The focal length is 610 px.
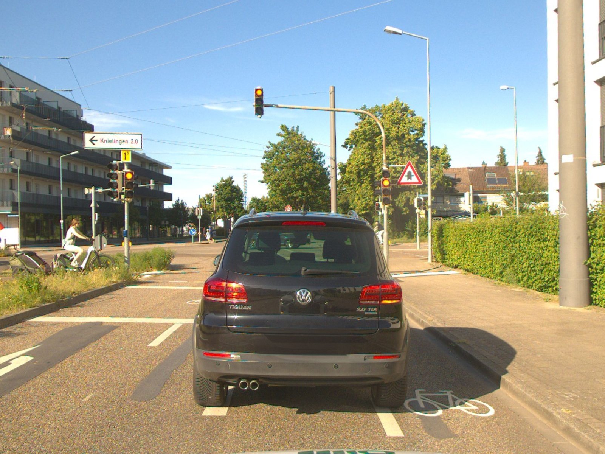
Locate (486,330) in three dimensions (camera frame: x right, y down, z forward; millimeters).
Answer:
(2605, 1401, 8615)

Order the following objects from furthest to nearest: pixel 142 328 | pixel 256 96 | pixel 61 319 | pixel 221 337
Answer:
1. pixel 256 96
2. pixel 61 319
3. pixel 142 328
4. pixel 221 337

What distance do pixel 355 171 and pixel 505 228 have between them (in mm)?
33725

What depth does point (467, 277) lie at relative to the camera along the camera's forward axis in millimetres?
17239

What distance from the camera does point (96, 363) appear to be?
6962mm

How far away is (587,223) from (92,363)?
842cm

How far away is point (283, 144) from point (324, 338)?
64932 millimetres

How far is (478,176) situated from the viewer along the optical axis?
74.5 metres

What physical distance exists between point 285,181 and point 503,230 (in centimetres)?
5374

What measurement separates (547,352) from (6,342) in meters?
6.84

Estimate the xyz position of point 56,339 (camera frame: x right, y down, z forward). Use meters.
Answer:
(-3.35, 1.47, 8.40)

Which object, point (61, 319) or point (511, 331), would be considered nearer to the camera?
point (511, 331)

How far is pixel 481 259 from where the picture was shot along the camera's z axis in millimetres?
17199

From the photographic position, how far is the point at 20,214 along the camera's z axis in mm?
56025

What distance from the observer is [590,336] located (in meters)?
7.77

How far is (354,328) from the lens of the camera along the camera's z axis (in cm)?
462

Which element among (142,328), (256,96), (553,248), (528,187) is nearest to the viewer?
(142,328)

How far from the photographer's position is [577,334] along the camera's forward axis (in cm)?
802

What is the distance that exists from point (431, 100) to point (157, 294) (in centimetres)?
1411

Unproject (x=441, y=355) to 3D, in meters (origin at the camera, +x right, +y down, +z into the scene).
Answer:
(1.75, 1.53, 7.64)

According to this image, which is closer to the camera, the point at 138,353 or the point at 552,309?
the point at 138,353

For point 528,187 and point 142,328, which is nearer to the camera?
point 142,328

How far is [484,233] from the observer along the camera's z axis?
16.9 m
